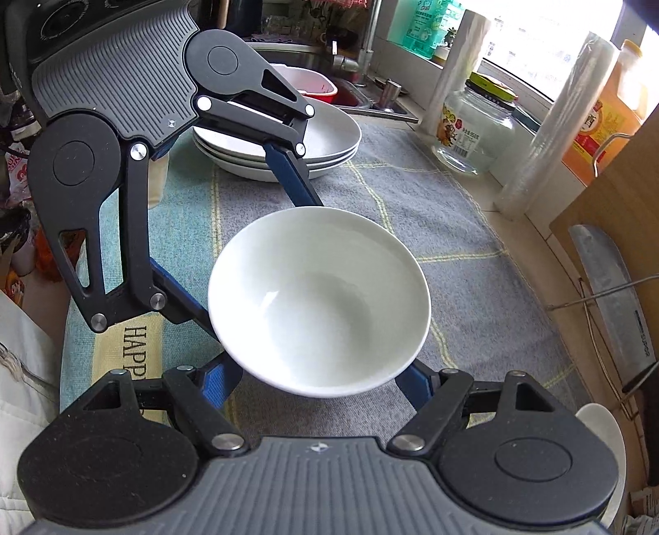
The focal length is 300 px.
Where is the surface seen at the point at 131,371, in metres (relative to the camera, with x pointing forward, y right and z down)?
(0.162, -0.118, 0.057)

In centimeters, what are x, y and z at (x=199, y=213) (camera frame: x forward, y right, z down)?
(24.4, -10.1, -5.9)

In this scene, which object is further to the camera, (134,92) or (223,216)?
(223,216)

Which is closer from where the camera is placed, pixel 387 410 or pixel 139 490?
pixel 139 490

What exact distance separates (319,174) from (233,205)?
0.09m

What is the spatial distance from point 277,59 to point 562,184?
89.3 cm

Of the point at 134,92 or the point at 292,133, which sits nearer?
the point at 134,92

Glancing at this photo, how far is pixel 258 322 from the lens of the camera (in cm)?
15.0

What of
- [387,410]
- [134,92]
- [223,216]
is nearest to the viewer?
[134,92]

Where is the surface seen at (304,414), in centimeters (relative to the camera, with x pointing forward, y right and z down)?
(17.0, -0.8, 7.9)

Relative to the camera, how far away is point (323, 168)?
0.27 meters

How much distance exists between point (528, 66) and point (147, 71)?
2.293ft

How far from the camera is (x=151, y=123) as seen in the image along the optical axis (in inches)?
3.98

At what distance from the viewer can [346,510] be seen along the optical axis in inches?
1.49

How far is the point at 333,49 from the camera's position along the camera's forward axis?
1.781 ft

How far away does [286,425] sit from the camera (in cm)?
16.5

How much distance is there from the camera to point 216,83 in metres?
0.12

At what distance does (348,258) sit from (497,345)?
162 millimetres

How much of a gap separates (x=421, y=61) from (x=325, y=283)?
0.65 metres

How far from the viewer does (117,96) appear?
8.7cm

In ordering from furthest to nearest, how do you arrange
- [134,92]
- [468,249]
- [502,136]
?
[502,136]
[468,249]
[134,92]

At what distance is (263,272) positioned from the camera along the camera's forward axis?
0.15 m

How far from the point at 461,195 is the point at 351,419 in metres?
0.30
